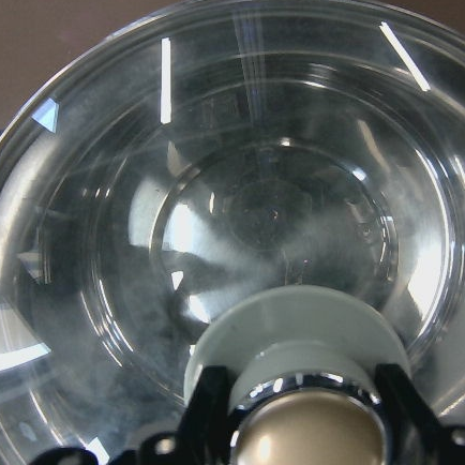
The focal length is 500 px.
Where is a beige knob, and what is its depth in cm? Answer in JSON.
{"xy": [309, 426], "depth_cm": 12.6}
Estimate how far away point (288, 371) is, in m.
0.132
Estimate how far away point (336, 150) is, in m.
0.244
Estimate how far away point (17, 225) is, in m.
0.177
